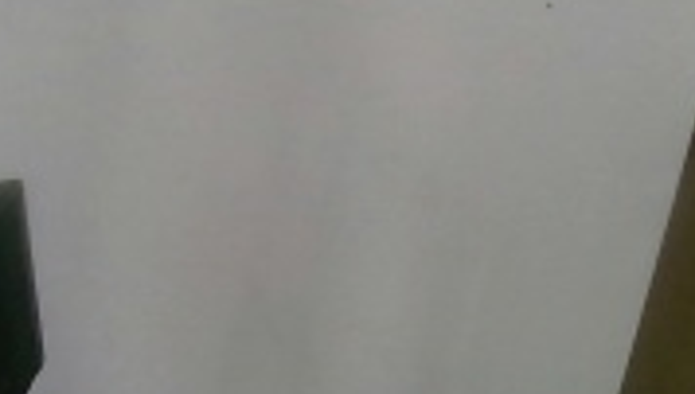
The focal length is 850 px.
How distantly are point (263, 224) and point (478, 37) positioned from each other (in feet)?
0.288

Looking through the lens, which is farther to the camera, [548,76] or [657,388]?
[657,388]

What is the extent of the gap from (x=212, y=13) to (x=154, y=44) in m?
0.020

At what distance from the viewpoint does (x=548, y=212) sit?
0.886 feet

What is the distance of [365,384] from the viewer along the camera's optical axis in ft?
0.911

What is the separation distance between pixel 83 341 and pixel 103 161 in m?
0.059

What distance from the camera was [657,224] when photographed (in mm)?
272

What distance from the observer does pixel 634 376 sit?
389mm

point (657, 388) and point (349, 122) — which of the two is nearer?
point (349, 122)

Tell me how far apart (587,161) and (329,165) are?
3.17 inches

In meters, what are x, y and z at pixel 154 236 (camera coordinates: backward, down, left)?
(-0.265, 0.012, 0.061)

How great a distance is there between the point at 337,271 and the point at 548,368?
0.249 ft

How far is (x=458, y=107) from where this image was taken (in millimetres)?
262

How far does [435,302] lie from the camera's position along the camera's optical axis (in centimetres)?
27.4

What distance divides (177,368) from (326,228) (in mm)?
66

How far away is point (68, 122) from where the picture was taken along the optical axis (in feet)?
0.842

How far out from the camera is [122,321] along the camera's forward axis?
27.0 centimetres

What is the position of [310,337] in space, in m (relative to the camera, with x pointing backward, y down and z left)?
(-0.274, 0.045, 0.012)

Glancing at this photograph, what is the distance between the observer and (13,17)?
25.0 cm

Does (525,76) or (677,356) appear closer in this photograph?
(525,76)

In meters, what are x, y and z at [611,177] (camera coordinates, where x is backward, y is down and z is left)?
(-0.269, -0.006, -0.082)
